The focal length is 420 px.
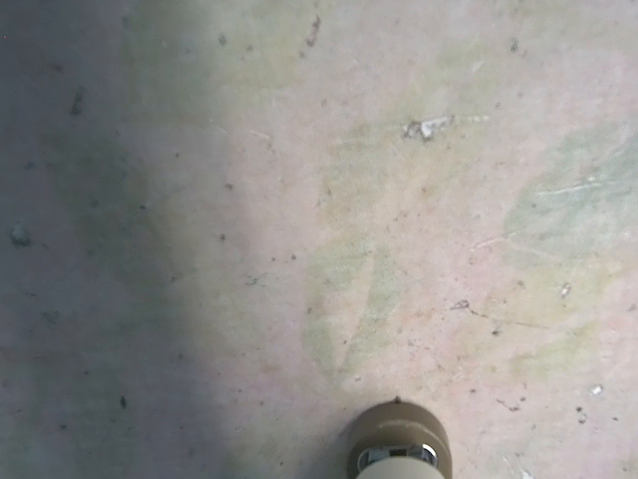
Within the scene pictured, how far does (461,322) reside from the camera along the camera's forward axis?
0.282 feet

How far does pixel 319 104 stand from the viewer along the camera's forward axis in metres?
0.08

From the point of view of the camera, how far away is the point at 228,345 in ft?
0.32

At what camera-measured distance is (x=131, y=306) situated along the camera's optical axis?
0.10 m

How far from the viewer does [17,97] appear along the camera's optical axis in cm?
9.1

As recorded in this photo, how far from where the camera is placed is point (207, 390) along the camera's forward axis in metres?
0.10

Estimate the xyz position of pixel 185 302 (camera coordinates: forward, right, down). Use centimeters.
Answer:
(9.5, -2.7, 1.3)

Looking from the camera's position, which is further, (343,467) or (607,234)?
(343,467)

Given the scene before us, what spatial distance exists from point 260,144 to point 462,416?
0.232 ft

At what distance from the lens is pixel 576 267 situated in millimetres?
79

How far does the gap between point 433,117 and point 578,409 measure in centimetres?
7.1

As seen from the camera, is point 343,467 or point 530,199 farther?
point 343,467

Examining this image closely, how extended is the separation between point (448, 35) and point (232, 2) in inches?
1.44

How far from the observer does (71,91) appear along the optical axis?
89 mm

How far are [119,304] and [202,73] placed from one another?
48 millimetres

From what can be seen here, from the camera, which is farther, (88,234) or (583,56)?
(88,234)

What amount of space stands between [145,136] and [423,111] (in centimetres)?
5.1

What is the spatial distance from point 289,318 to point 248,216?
0.070ft

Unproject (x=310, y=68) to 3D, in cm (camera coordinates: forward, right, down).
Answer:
(8.1, 0.0, -2.7)

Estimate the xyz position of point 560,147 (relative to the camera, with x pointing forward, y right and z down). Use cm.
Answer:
(7.5, 4.6, -1.6)

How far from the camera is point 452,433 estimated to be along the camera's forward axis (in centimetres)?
9.2
